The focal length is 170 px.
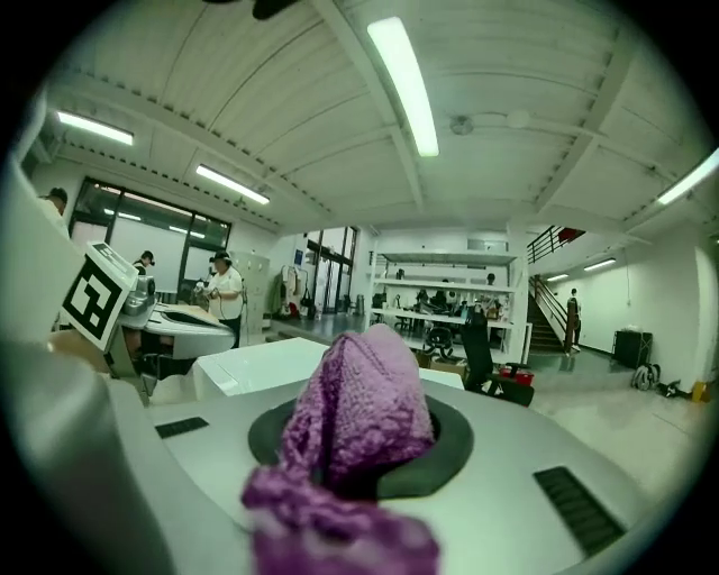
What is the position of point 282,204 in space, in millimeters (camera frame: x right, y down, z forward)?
(-1707, -1783, 3131)

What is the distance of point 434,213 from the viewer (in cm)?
258.8

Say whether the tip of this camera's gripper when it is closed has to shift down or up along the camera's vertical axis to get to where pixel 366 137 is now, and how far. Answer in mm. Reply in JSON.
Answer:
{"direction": "up", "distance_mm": 1676}

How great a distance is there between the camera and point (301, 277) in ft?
16.610

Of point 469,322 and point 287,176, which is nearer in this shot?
point 469,322

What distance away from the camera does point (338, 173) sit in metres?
2.162

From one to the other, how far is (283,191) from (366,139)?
1589 millimetres

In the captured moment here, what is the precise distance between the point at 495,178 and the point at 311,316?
18.094ft

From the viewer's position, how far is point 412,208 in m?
2.731

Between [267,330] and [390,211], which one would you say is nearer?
[390,211]

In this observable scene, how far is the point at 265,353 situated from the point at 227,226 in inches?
177.97

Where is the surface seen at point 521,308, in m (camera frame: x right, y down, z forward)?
(1.988, 0.231, 1.670)

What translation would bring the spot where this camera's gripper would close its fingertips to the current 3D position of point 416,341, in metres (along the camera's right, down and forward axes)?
(0.689, 0.629, 2.004)

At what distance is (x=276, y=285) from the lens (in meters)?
4.251

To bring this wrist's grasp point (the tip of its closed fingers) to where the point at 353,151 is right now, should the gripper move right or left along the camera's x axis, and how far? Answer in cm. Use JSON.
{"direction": "left", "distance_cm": 12.2}

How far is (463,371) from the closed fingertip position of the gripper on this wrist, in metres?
2.119

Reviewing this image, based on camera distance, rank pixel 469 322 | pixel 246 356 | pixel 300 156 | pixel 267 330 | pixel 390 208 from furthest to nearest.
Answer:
pixel 267 330, pixel 390 208, pixel 300 156, pixel 469 322, pixel 246 356

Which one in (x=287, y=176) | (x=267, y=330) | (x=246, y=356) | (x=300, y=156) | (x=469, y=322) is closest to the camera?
(x=246, y=356)

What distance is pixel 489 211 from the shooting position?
2.162 metres

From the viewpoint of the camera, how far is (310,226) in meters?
3.718

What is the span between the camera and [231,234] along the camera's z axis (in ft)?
10.703

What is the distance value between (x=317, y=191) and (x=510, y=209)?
318.4cm

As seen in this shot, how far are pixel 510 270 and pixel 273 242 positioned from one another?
5.193 metres

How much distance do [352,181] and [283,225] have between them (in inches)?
106.01

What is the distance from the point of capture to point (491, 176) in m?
1.666

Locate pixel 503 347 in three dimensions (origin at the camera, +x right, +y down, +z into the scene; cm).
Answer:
(197.3, 81.5, 192.2)
